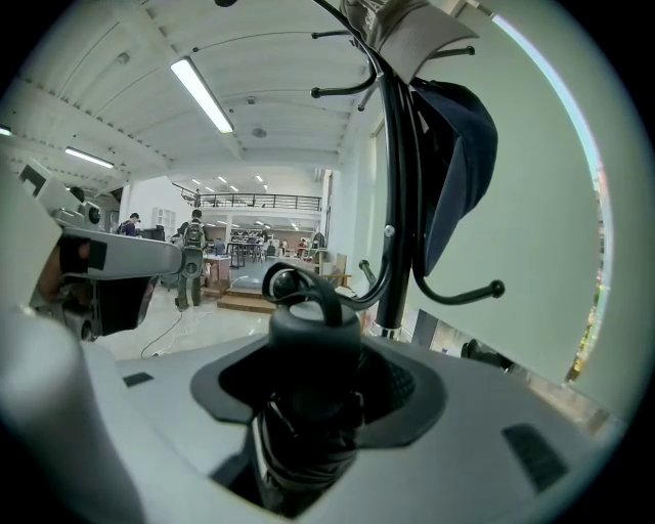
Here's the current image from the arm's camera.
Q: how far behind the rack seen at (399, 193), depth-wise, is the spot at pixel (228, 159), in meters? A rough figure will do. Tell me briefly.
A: It's 2.3 m farther away.
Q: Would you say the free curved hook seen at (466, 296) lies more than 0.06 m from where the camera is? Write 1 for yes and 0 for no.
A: 1
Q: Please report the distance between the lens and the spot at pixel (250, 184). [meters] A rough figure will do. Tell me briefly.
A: Roughly 3.6 m from the viewpoint.
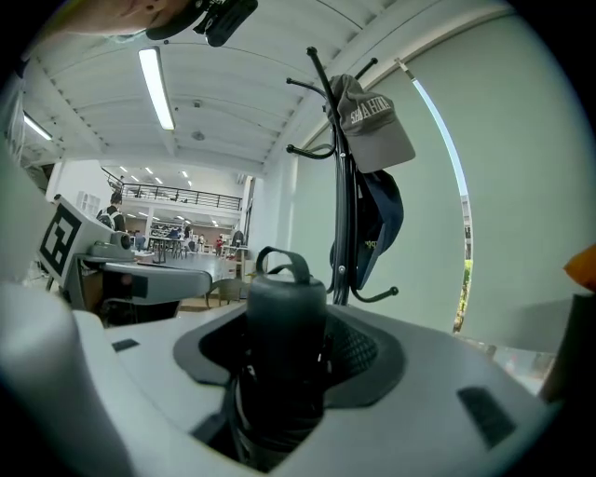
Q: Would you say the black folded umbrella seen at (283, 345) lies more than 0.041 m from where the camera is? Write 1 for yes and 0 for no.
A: 1
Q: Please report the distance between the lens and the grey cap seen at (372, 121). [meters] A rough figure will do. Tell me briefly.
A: Roughly 0.2 m from the viewpoint.
